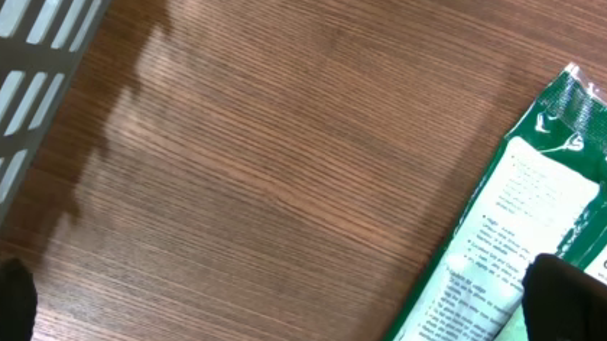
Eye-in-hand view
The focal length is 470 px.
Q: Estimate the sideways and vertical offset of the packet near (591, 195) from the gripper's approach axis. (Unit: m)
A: Right by 0.164 meters; down by 0.072 meters.
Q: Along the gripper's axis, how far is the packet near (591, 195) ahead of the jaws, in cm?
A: 13.2 centimeters.
